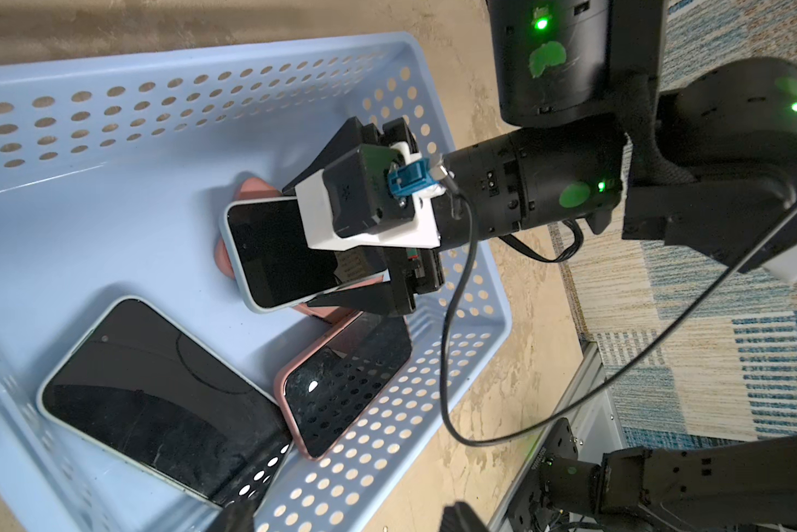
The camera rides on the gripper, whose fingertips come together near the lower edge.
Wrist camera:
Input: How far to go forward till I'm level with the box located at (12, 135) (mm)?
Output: About 112 millimetres.
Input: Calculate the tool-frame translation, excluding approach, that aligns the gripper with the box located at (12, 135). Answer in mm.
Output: The alignment correction needed for the box located at (12, 135) in the gripper's own frame is 147 millimetres to the left and 80 millimetres up.
